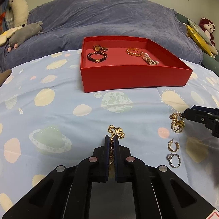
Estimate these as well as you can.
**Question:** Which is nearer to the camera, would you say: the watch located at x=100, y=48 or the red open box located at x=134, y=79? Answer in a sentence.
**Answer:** In this photo, of the watch located at x=100, y=48 and the red open box located at x=134, y=79, the one closer to the camera is the red open box.

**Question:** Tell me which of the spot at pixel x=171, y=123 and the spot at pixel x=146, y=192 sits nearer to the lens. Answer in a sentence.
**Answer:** Between the spot at pixel x=171, y=123 and the spot at pixel x=146, y=192, the lens is nearest to the spot at pixel x=146, y=192.

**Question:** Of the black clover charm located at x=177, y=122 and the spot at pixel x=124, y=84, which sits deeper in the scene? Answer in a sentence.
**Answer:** Of the two, the black clover charm located at x=177, y=122 and the spot at pixel x=124, y=84, the farther is the spot at pixel x=124, y=84.

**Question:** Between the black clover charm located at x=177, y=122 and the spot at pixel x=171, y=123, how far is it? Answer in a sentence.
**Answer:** The vector from the spot at pixel x=171, y=123 to the black clover charm located at x=177, y=122 has a length of 1.3 cm.

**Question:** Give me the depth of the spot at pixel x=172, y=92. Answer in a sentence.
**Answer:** The z-distance from the camera to the spot at pixel x=172, y=92 is 19.3 cm.

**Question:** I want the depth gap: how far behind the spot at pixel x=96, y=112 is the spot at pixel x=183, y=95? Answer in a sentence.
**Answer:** The depth gap between the spot at pixel x=96, y=112 and the farther spot at pixel x=183, y=95 is 4.0 cm.

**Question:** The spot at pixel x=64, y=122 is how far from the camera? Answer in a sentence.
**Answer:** From the lens, the spot at pixel x=64, y=122 is about 13.9 cm away.

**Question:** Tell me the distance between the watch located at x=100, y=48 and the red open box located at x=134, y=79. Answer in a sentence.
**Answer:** The segment joining the watch located at x=100, y=48 and the red open box located at x=134, y=79 has a length of 20.3 cm.

